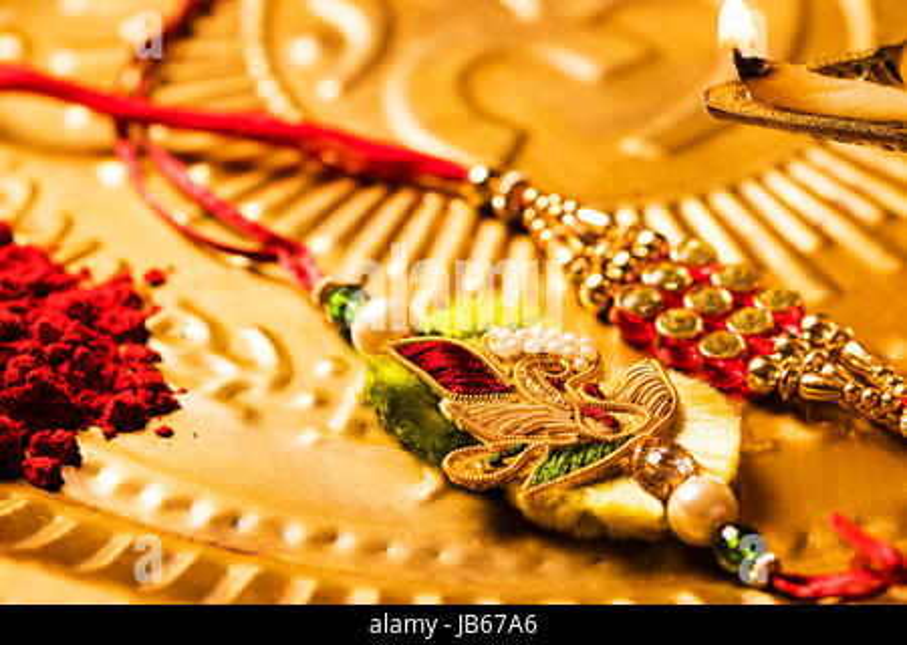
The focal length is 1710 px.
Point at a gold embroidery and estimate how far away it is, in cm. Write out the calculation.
Position in the image: (547, 416)
Opposite edges: (446, 416), (676, 412)
Size in the image = √((676 - 446)² + (416 - 412)²) = 230 px
Physical size ≈ 2.7 cm
Distance = focal length · physical size / size in the image = 1710 · 2.7 / 230 = 20.1 cm
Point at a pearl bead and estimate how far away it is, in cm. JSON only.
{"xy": [700, 510], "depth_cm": 19.2}
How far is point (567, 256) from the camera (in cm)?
23.2
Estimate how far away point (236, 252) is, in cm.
23.9
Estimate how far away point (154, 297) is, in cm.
23.3
